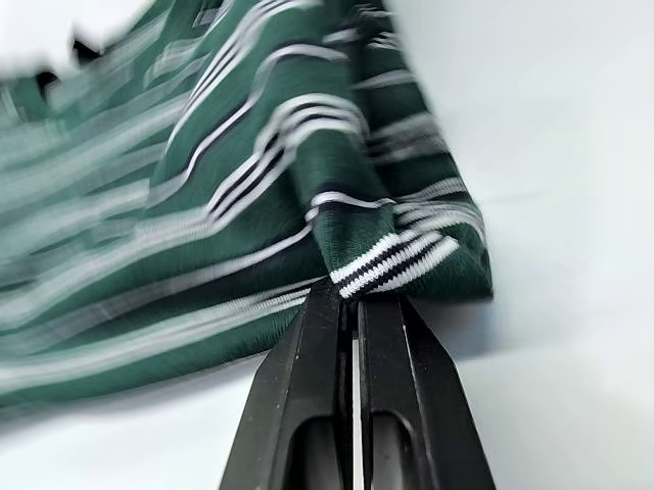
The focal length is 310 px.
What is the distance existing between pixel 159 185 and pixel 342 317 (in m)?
0.130

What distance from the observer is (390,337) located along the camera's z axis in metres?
0.065

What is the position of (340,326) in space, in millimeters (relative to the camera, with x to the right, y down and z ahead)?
(1, 14, 67)

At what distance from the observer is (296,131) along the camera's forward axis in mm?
87

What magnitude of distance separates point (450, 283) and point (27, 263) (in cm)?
23.0

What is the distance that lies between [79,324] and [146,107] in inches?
5.42

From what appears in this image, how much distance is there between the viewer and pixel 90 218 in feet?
0.584

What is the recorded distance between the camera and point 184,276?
121 millimetres

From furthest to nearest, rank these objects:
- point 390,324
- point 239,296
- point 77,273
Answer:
1. point 77,273
2. point 239,296
3. point 390,324

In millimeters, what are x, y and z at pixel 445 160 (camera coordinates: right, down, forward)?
(37, -35, 106)

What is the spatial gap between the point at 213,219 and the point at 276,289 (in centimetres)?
3.8

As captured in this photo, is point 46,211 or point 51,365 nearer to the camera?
point 51,365

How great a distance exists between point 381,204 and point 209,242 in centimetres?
6.9

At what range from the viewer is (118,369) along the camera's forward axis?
0.421ft

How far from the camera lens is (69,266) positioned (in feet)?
0.522

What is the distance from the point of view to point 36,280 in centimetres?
16.6

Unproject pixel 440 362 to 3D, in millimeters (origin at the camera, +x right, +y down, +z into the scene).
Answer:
(21, 20, 61)

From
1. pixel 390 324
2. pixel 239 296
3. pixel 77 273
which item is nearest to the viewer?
pixel 390 324

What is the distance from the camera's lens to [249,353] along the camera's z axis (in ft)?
0.353

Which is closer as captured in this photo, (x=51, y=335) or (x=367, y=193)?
(x=367, y=193)

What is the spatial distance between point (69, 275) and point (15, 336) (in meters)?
0.042

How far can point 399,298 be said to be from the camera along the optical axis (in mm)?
72

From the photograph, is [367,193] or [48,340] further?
[48,340]
